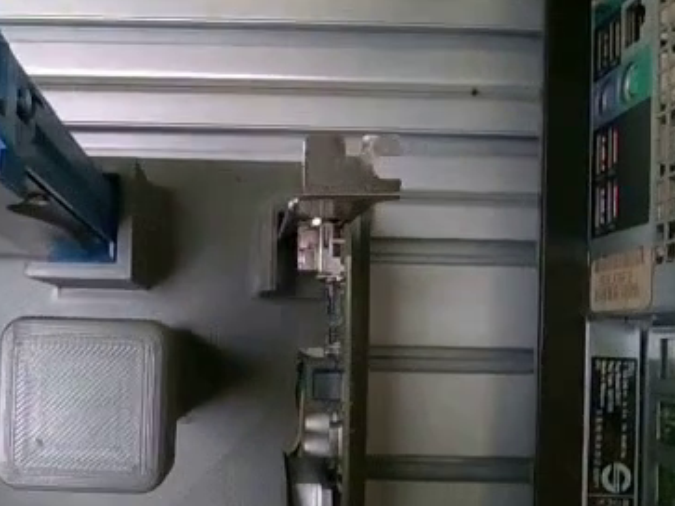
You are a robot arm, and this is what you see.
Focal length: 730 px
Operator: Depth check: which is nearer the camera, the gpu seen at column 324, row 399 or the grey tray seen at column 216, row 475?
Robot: The gpu
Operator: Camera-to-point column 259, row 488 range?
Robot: 251 mm
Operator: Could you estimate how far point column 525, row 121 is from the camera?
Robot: 286 mm
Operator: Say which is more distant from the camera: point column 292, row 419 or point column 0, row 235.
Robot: Point column 292, row 419
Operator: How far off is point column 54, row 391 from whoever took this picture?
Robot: 114 mm
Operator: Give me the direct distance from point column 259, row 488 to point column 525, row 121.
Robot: 166 mm
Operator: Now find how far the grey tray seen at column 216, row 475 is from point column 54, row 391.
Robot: 147 mm
